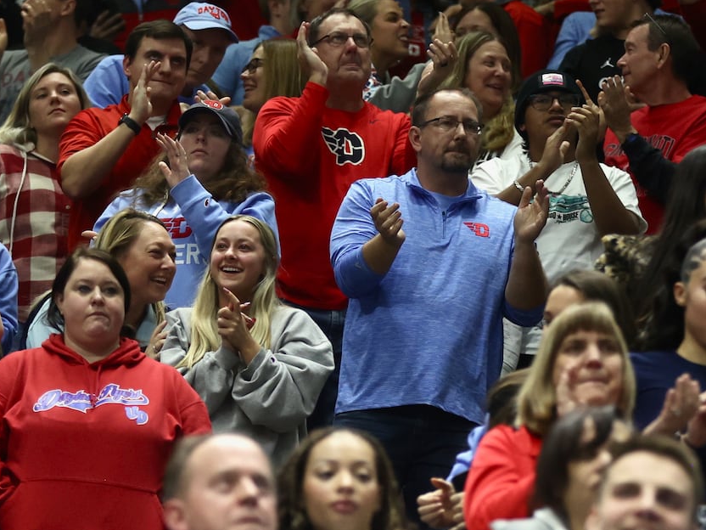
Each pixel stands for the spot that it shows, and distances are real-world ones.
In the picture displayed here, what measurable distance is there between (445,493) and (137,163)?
4.79m

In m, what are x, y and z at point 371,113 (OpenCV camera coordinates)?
(0.07, -0.59, 15.38)

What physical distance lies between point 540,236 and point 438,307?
1286 mm

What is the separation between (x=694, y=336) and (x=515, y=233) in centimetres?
241

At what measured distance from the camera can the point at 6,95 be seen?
18336mm

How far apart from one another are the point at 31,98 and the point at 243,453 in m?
7.69

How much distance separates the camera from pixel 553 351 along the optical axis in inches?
394

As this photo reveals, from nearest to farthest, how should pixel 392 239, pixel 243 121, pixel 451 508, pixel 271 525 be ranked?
pixel 271 525 < pixel 451 508 < pixel 392 239 < pixel 243 121

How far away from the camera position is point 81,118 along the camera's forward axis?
51.3 ft

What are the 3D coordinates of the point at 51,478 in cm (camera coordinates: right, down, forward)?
(-88, 63, 1156)

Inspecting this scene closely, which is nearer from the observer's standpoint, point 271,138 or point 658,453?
point 658,453

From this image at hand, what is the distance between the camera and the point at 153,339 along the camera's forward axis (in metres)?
13.4

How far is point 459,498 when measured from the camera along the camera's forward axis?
10.7 m

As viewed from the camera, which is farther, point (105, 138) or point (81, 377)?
point (105, 138)

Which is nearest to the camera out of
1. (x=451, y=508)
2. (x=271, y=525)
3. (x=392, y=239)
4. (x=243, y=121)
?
(x=271, y=525)

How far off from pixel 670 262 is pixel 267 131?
3763 millimetres

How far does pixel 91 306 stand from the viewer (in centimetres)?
1193

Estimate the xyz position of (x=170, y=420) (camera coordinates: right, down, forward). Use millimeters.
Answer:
(-541, 461, 11693)

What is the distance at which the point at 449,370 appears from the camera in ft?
42.5

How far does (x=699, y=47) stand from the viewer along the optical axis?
50.4ft

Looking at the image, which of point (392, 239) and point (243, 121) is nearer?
point (392, 239)

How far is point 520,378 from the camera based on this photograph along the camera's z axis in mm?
10775

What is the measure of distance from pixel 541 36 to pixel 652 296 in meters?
7.10
